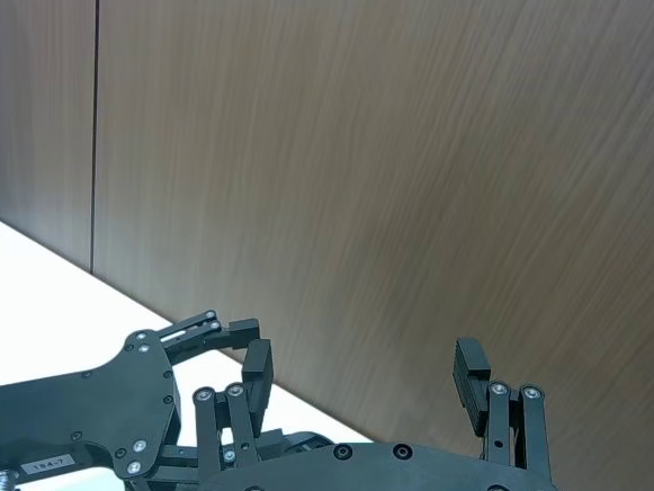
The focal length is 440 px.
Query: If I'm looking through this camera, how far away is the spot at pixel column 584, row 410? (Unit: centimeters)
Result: 40.7 centimeters
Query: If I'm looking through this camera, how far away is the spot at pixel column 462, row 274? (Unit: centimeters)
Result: 41.8 centimeters
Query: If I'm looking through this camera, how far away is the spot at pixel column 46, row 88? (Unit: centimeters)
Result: 58.4 centimeters
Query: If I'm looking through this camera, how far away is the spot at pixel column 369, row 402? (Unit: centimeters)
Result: 51.8 centimeters
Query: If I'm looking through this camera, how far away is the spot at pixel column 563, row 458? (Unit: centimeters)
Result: 43.2 centimeters
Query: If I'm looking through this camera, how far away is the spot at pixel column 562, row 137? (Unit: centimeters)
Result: 34.4 centimeters
